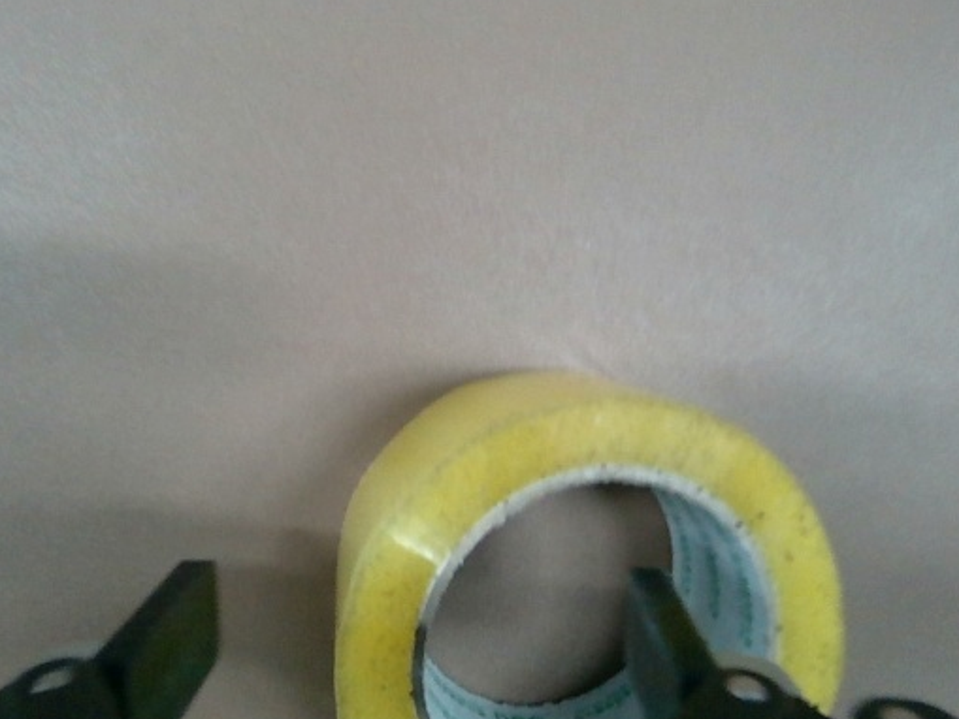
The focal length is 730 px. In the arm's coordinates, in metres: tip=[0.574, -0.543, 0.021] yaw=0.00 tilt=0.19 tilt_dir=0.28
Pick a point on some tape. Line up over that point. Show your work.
Tape: pixel (426, 524)
Where the gripper would land: (423, 609)
Gap right in the image ≈ -0.002 m
Gap up in the image ≈ 0.028 m
Image right, in the arm's axes = (cos(yaw), sin(yaw)) = (cos(0.00), sin(0.00)) = (1.000, 0.000)
Image up, in the arm's axes = (-sin(yaw), cos(yaw)) = (0.000, 1.000)
Move = gap right · image right + gap up · image up = -0.002 · (1.000, 0.000) + 0.028 · (0.000, 1.000) = (-0.002, 0.028) m
Target = tip + move = (0.574, -0.543) + (-0.002, 0.028) = (0.572, -0.515) m
Length of the move = √((-0.002)² + 0.028²) = 0.028 m
Lined up to begin with (within 0.02 m)? 0.028 ≥ 0.02, so no
